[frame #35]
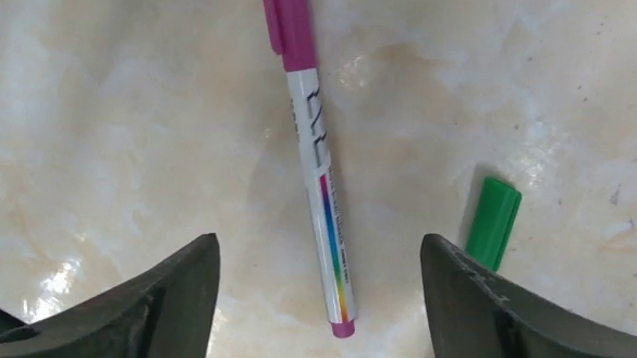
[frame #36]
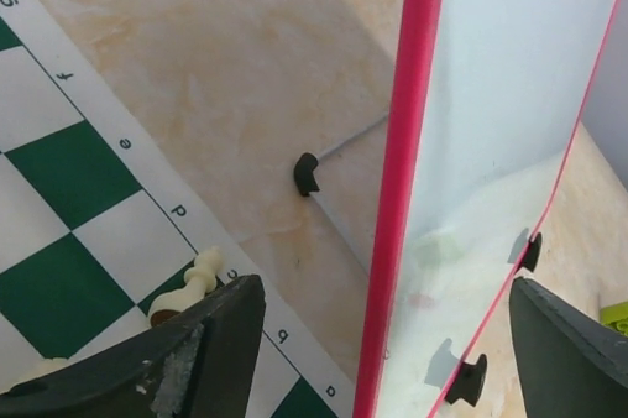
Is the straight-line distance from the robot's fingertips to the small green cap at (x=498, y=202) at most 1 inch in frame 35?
No.
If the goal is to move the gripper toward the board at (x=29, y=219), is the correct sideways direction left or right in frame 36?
Left.
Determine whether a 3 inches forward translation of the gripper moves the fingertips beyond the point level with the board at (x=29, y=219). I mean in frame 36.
Yes.
